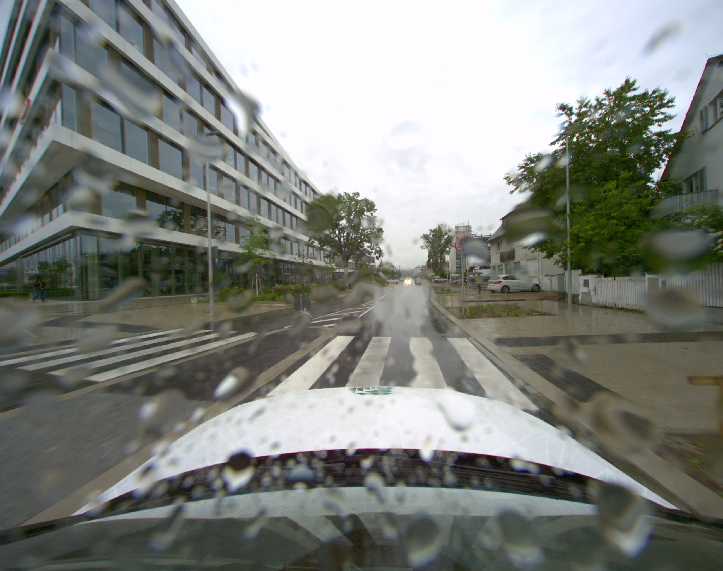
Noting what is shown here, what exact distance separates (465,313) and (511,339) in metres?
4.37

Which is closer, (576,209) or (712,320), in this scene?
(712,320)

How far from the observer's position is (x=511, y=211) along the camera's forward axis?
35.2 ft

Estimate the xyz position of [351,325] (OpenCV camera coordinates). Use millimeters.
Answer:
(-509, 1350, 8855)

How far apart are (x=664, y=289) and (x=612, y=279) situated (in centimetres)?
215

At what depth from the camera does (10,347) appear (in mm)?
6221

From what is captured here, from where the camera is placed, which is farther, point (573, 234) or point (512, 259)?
point (512, 259)

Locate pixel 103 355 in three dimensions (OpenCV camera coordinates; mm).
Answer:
(-5397, 1459, 5547)

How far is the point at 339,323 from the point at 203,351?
439 cm

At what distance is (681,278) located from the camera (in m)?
8.07

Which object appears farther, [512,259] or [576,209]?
[512,259]

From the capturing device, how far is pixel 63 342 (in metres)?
6.81

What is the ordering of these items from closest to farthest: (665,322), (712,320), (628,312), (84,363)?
(84,363) < (712,320) < (665,322) < (628,312)

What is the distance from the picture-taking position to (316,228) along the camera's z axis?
117ft

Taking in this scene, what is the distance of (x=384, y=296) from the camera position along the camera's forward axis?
905 inches

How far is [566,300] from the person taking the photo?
1427cm

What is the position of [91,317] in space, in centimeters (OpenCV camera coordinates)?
(-1055, 128, 1038)

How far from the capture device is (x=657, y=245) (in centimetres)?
837

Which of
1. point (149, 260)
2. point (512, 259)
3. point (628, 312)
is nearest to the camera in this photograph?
point (628, 312)

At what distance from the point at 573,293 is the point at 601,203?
14.4 ft

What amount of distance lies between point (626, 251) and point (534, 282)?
14.1 m

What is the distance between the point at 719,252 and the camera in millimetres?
6694

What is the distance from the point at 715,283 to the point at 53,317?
2153 centimetres
